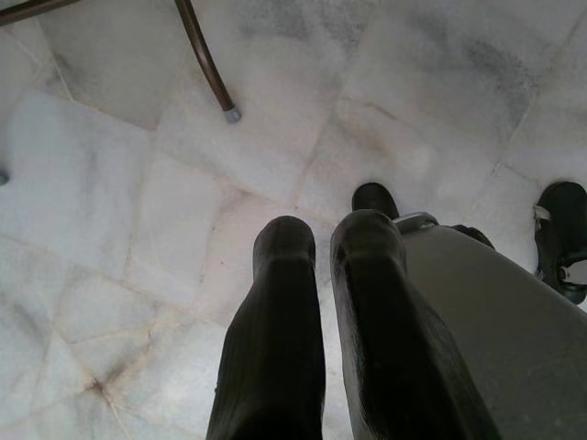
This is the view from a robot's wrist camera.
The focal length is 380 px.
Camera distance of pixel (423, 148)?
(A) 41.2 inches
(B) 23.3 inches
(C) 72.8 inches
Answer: (B) 23.3 inches
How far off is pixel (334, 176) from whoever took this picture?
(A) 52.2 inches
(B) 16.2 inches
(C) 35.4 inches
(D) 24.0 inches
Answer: (D) 24.0 inches
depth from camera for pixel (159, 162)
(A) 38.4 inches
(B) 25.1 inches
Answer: (B) 25.1 inches
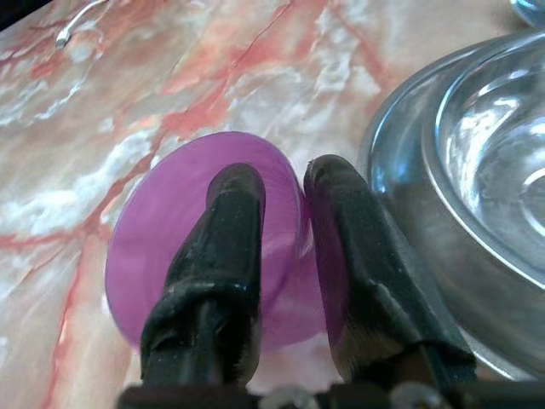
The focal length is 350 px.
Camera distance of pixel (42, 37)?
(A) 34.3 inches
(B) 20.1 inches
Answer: (B) 20.1 inches
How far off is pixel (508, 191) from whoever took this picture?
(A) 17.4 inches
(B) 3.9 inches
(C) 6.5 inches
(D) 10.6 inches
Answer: (C) 6.5 inches
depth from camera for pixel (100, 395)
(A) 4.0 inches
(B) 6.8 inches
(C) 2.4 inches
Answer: (B) 6.8 inches
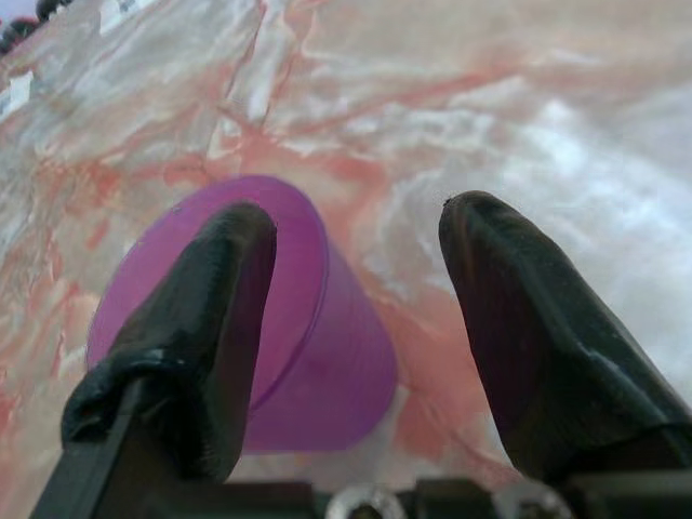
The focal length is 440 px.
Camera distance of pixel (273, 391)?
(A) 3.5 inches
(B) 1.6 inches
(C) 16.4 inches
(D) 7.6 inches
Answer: (A) 3.5 inches
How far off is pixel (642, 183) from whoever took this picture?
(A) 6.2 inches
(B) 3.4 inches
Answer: (A) 6.2 inches
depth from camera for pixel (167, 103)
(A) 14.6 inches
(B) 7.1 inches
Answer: (A) 14.6 inches
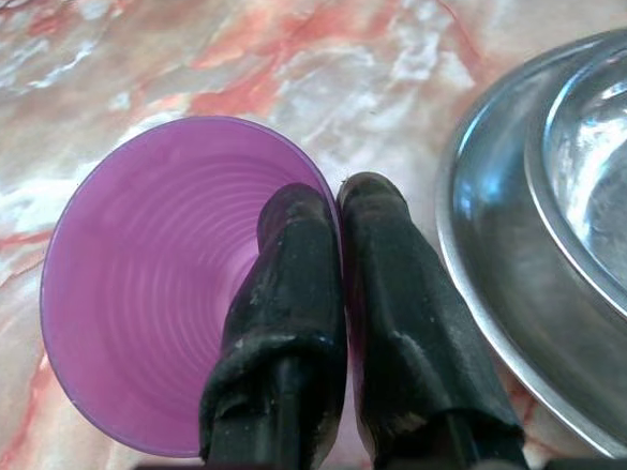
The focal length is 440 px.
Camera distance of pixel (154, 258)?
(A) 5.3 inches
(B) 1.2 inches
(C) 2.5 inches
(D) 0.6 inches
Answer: (A) 5.3 inches
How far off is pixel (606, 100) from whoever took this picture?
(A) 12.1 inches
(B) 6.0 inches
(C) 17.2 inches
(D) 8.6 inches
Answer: (B) 6.0 inches
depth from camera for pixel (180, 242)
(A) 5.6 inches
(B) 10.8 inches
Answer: (A) 5.6 inches
